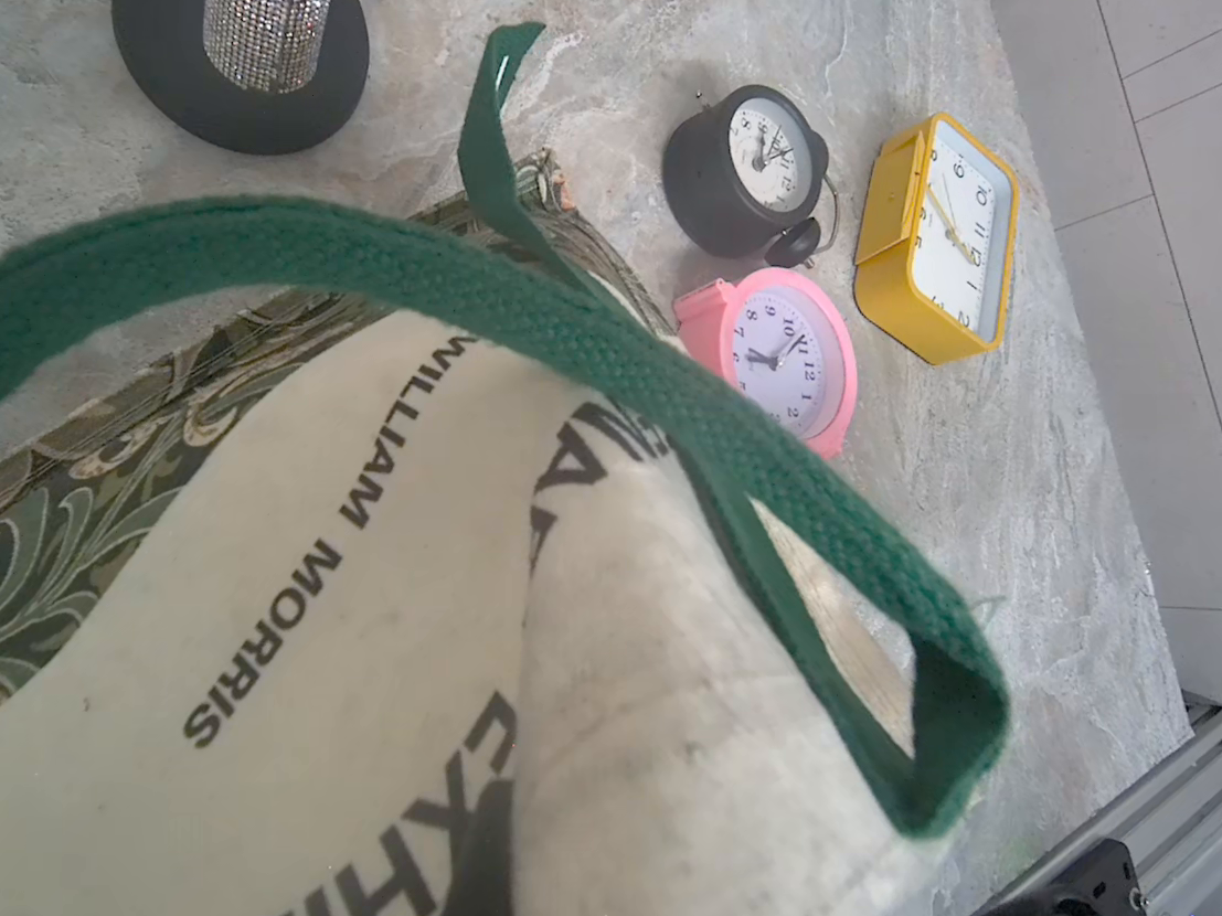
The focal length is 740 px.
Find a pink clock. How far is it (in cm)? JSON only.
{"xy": [766, 333], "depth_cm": 43.8}
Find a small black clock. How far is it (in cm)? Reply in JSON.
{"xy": [744, 163], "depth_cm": 43.5}
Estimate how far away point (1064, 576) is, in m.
0.556
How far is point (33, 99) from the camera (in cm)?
30.6
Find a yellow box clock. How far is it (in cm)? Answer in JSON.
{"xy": [935, 232], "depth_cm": 50.0}
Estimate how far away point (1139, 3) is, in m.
0.596
